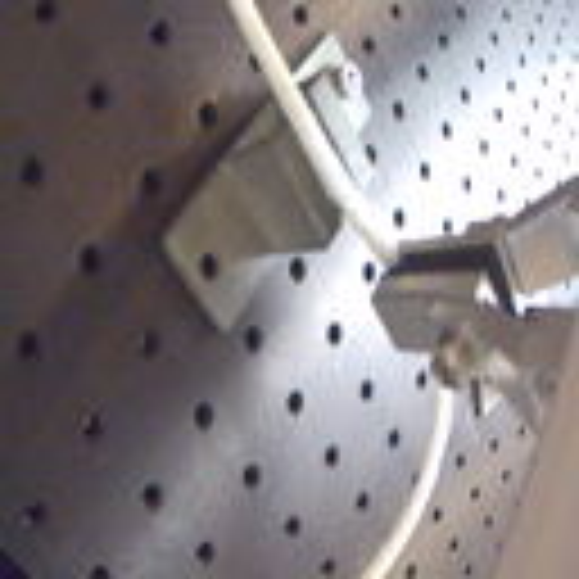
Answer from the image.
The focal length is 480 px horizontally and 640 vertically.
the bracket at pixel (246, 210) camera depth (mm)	146
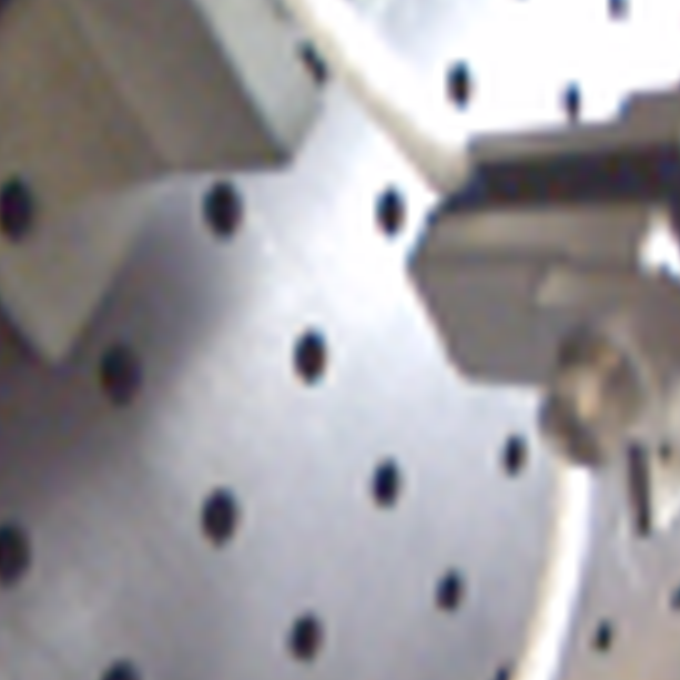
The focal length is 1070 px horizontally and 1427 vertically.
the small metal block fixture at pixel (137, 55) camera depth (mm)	132
